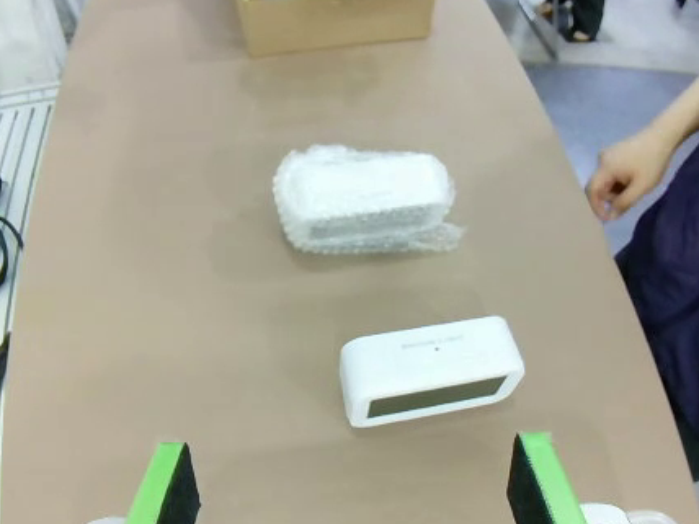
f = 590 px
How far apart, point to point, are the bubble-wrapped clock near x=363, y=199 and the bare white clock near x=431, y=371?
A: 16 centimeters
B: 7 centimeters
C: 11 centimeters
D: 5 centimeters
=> A: 16 centimeters
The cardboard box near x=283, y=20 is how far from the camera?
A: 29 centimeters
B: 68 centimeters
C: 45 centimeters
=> B: 68 centimeters
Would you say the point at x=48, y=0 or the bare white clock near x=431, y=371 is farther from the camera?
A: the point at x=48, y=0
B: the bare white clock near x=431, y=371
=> A: the point at x=48, y=0
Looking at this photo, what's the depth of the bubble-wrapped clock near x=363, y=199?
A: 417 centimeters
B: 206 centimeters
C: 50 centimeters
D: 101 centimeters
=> C: 50 centimeters
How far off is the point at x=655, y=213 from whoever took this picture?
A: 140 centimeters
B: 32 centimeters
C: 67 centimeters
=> C: 67 centimeters
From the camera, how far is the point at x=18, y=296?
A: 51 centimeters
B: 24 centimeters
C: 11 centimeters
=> A: 51 centimeters
